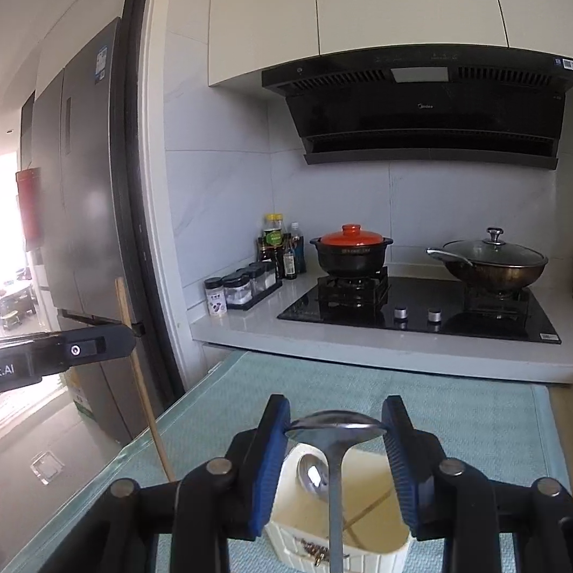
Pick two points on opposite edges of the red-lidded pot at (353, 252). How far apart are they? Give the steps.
Real size ≈ 16.9 cm
Edge pixels: (338, 276), (358, 224)
Apparent size = √((358 − 338)² + (276 − 224)²) = 56 px
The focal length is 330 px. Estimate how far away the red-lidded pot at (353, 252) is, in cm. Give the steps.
Depth = focal length × real size / apparent size = 330 × 16.9 / 56 = 99.6 cm
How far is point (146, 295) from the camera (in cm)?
83.8
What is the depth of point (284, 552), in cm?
30.6
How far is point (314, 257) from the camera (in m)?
1.326
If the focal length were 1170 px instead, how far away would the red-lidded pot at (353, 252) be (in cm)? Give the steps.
Depth = focal length × real size / apparent size = 1170 × 16.9 / 56 = 353.1 cm
